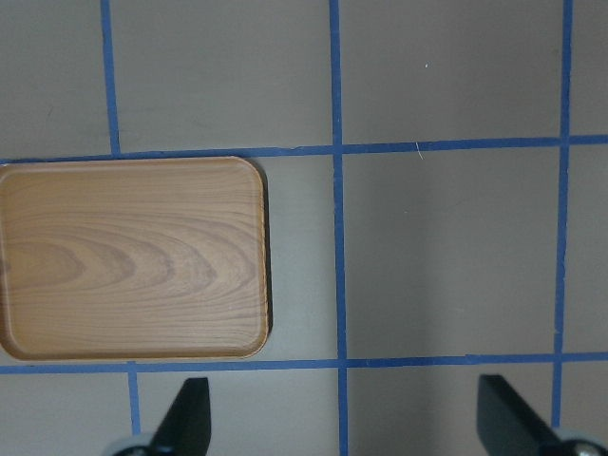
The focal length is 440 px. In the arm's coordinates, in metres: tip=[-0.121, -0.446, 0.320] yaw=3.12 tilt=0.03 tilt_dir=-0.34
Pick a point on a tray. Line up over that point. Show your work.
Tray: pixel (134, 258)
Going straight down, the gripper lands at: (327, 252)
Error right in the image ≈ -0.217 m
Error up in the image ≈ -0.007 m
Image right, in the arm's axes = (cos(yaw), sin(yaw)) = (cos(3.12), sin(3.12)) = (-1.000, 0.022)
Image up, in the arm's axes = (-sin(yaw), cos(yaw)) = (-0.022, -1.000)
Move = error right × image right + error up × image up = -0.217 × (-1.000, 0.022) + (-0.007) × (-0.022, -1.000) = (0.217, 0.002) m
New position = tip + move = (-0.121, -0.446) + (0.217, 0.002) = (0.096, -0.444) m
Length of the move = √(0.217² + 0.002²) = 0.217 m
Already lined up (within 0.02 m)? 0.217 ≥ 0.02, so no
